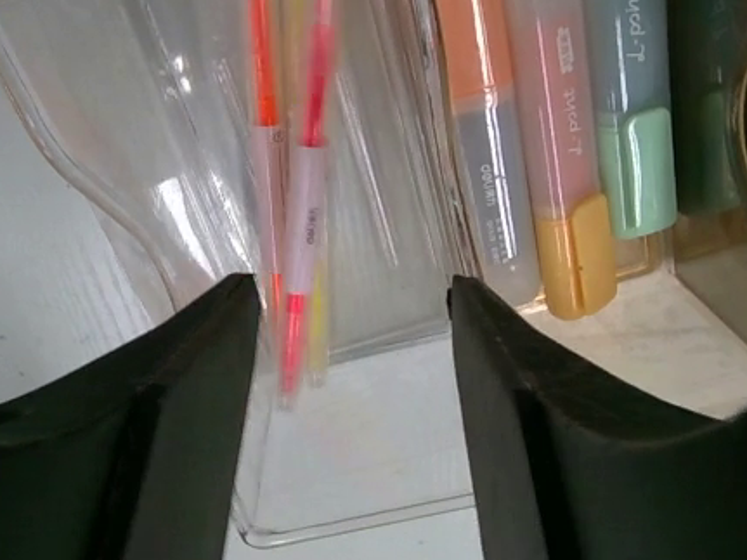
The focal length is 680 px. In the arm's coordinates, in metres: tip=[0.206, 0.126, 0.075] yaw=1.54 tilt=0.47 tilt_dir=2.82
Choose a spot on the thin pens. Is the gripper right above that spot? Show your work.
Thin pens: pixel (307, 188)
Going straight down, the gripper lands at: (332, 179)
Offset right in the image ≈ -0.008 m
Offset up in the image ≈ 0.000 m
Image right, in the arm's axes = (cos(yaw), sin(yaw)) = (cos(1.54), sin(1.54)) = (0.031, 1.000)
Image up, in the arm's axes = (-sin(yaw), cos(yaw)) = (-1.000, 0.031)
Move = offset right × image right + offset up × image up = -0.008 × (0.031, 1.000) + 0.000 × (-1.000, 0.031) = (0.000, -0.008) m
Goal = tip + move = (0.206, 0.126) + (0.000, -0.008) = (0.206, 0.118) m
Distance to move = √(0.000² + (-0.008)²) = 0.008 m
Lined up (within 0.02 m)? 0.008 < 0.02, so yes
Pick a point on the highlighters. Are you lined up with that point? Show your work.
Highlighters: pixel (558, 136)
Going straight down, the gripper lands at: (332, 179)
Offset right in the image ≈ 0.064 m
Offset up in the image ≈ 0.016 m
Image right, in the arm's axes = (cos(yaw), sin(yaw)) = (cos(1.54), sin(1.54)) = (0.031, 1.000)
Image up, in the arm's axes = (-sin(yaw), cos(yaw)) = (-1.000, 0.031)
Move = offset right × image right + offset up × image up = 0.064 × (0.031, 1.000) + 0.016 × (-1.000, 0.031) = (-0.014, 0.064) m
Goal = tip + move = (0.206, 0.126) + (-0.014, 0.064) = (0.192, 0.190) m
Distance to move = √((-0.014)² + 0.064²) = 0.066 m
Lined up (within 0.02 m)? 0.066 ≥ 0.02, so no
